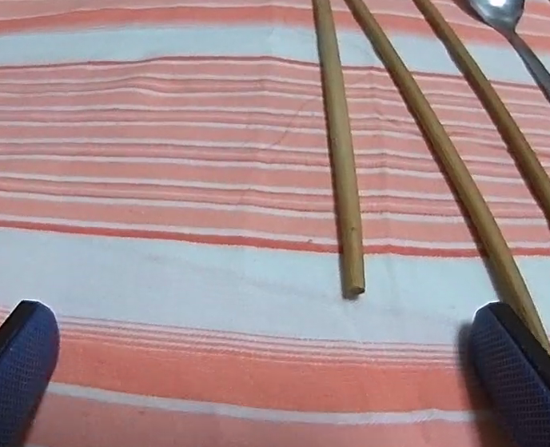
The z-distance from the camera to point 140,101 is 16.6 cm.
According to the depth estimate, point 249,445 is 9.8 cm from the camera.
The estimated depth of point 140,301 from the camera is 11.9 cm.
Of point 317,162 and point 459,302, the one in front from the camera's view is point 459,302.
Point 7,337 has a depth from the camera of 9.0 cm.
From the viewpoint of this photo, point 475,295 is 12.0 cm away.
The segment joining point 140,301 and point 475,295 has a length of 8.5 cm.
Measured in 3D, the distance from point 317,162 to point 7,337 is 9.9 cm.
